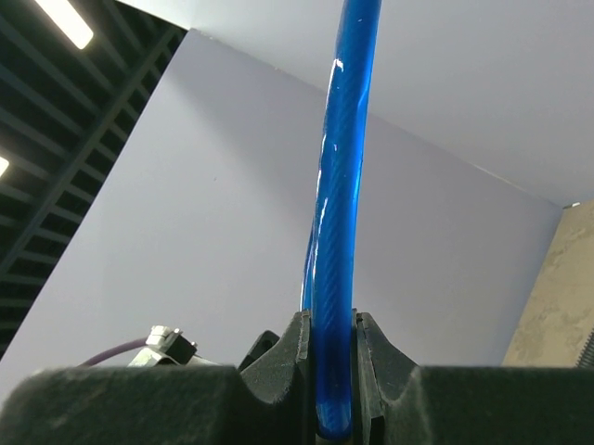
distance between the black slatted ceiling at x=34, y=102 and the point at x=133, y=119	1.9 feet
viewer distance to the black slatted ceiling at x=34, y=102	6.8 feet
distance from camera to the point at x=109, y=277	2.9 feet
viewer distance to the point at x=298, y=130	2.9 feet
more distant: the point at x=501, y=107 or the point at x=26, y=269	The point at x=26, y=269
